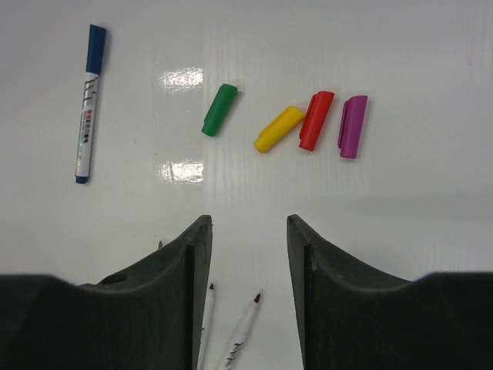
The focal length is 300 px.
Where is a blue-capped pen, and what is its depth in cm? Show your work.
Location: (96, 32)
Edges: (82, 182), (98, 26)
Size in pixels = sqrt((98 - 82)**2 + (182 - 26)**2) = 157 px
Real size ~ 13.8 cm
Distance = focal length * real size / size in pixels = 300 * 13.8 / 157 = 26.4 cm
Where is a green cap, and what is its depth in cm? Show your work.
Location: (221, 104)
Edges: (206, 134), (231, 85)
Size in pixels = sqrt((231 - 206)**2 + (134 - 85)**2) = 55 px
Real size ~ 4.1 cm
Distance = focal length * real size / size in pixels = 300 * 4.1 / 55 = 22.4 cm
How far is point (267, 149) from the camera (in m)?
0.224
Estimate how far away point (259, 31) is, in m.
0.224
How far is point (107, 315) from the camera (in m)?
0.050
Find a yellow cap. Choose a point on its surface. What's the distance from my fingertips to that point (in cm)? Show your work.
Where the fingertips would meet: at (249, 221), depth ~ 15.0 cm
Yellow cap: at (291, 116), depth ~ 21.3 cm
Ahead = object depth - fingertip depth = 21.3 - 15.0 = 6.3 cm
Right of the fingertips ~ 2.9 cm
Down from the fingertips ~ -6.7 cm
Distance = sqrt(ahead**2 + right**2 + down**2) = sqrt(6.3**2 + 2.9**2 + (-6.7)**2) = 9.6 cm
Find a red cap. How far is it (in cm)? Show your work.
Location: (322, 99)
Edges: (303, 148), (325, 91)
Size in pixels = sqrt((325 - 303)**2 + (148 - 91)**2) = 61 px
Real size ~ 4.1 cm
Distance = focal length * real size / size in pixels = 300 * 4.1 / 61 = 20.2 cm
